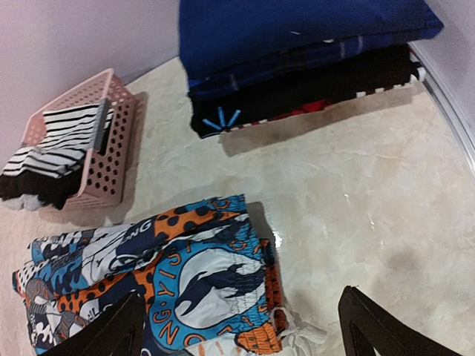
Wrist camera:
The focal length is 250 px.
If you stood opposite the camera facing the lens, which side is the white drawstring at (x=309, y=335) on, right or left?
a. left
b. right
a.
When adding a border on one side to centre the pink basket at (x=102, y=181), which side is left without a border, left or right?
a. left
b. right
b.
